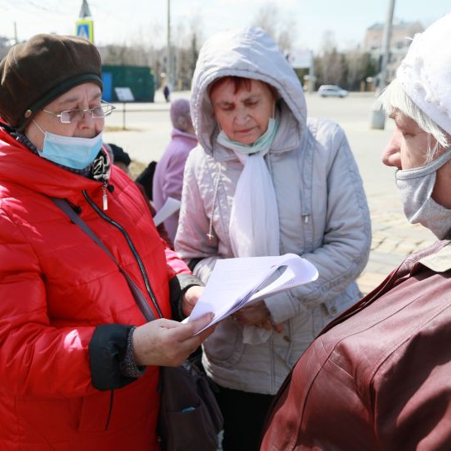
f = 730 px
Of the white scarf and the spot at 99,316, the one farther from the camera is the white scarf.
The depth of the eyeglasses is 160 centimetres.
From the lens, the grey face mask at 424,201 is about 127 centimetres away.
